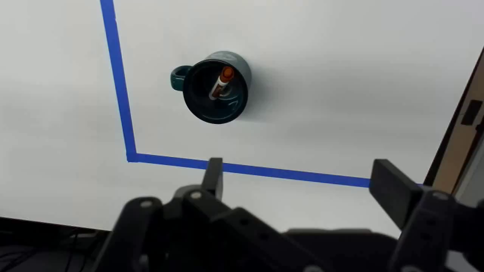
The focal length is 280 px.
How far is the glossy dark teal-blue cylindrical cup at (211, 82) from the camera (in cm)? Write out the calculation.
True span ≈ 10.1 cm
Edge pixels: (203, 60), (228, 122)
Span in pixels = √((228 − 203)² + (122 − 60)²) = 67 px
Distance from the camera = focal length × true span / span in pixels = 280 × 10.1 / 67 = 42.2 cm
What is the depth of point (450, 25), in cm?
42.0
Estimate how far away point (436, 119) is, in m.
0.493
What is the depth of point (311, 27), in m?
0.448
